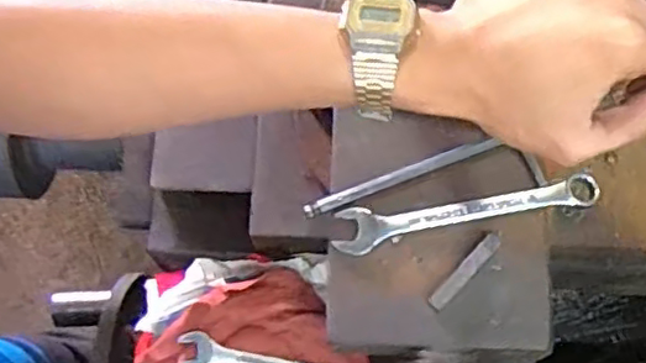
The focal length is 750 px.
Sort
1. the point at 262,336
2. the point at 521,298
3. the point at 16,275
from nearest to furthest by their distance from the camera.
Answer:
the point at 521,298, the point at 262,336, the point at 16,275

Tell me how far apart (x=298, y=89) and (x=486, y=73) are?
0.291 ft

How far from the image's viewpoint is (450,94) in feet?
1.152

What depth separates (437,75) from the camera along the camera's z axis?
349 millimetres

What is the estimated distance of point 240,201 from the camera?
645 millimetres

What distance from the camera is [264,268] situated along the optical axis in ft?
1.971

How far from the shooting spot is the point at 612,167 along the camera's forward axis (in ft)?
1.869

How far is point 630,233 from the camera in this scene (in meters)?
0.555

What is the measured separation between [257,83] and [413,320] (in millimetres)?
180

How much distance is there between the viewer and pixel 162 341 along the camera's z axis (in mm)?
574

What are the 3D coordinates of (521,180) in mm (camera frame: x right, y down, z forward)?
(128, 0, 478)

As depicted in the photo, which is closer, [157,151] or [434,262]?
[434,262]

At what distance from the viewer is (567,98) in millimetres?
329

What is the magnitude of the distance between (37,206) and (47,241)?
0.243 feet

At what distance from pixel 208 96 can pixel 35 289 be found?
49.72 inches

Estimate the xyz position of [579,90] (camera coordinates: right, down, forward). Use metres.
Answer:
(0.112, -0.040, 0.326)

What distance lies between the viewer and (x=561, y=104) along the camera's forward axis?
13.03 inches

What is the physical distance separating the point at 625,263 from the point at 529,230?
172mm

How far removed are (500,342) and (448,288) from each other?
44mm

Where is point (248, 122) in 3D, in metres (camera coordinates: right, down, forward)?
(-0.058, -0.046, 0.592)

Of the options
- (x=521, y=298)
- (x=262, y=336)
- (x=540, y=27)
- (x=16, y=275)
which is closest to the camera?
(x=540, y=27)

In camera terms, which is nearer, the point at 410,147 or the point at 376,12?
the point at 376,12

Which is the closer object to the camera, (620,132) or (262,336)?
(620,132)
